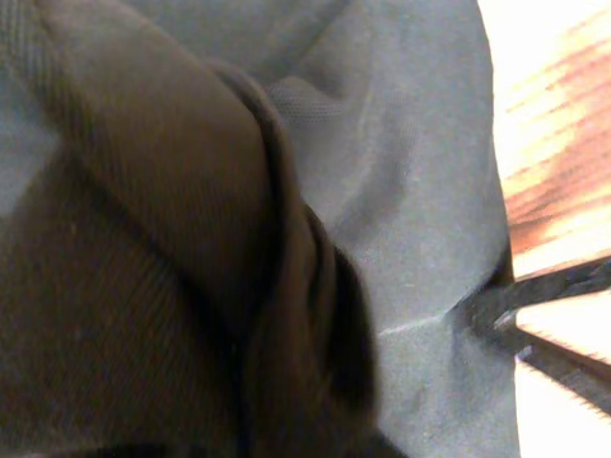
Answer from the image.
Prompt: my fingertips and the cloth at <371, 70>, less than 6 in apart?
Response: Yes

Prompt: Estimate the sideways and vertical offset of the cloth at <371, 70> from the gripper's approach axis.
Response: Right by 1.5 in, up by 2.3 in

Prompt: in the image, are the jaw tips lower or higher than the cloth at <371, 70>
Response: Lower

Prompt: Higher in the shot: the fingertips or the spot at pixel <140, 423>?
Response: The fingertips

